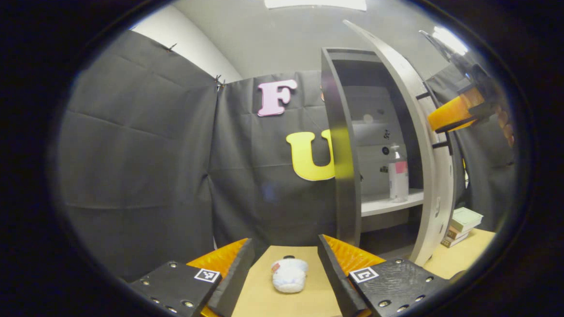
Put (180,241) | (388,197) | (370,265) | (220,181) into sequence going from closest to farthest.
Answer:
(370,265)
(388,197)
(180,241)
(220,181)

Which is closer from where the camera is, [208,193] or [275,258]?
[275,258]

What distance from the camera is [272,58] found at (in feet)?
6.832

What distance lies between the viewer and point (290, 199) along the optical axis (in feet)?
2.823

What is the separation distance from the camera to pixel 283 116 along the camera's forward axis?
0.994m

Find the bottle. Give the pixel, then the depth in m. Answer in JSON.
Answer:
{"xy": [398, 173], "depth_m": 0.377}

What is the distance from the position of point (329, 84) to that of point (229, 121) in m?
0.763

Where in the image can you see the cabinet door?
(427, 159)

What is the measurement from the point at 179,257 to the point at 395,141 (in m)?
1.315

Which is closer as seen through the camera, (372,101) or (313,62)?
(372,101)

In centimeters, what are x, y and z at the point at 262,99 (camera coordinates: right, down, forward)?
(-14.1, -49.3, 104.7)

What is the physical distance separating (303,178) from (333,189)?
7.27 inches

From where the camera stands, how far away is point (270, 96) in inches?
41.11

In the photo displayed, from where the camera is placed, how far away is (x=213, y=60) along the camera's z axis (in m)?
1.582

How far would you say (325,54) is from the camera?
0.442m

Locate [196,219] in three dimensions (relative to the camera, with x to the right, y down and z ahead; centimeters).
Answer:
(-50.2, 39.8, 73.5)

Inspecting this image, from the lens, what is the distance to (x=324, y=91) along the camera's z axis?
676 millimetres

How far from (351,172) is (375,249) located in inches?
14.57

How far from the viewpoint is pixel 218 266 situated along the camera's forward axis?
81 mm
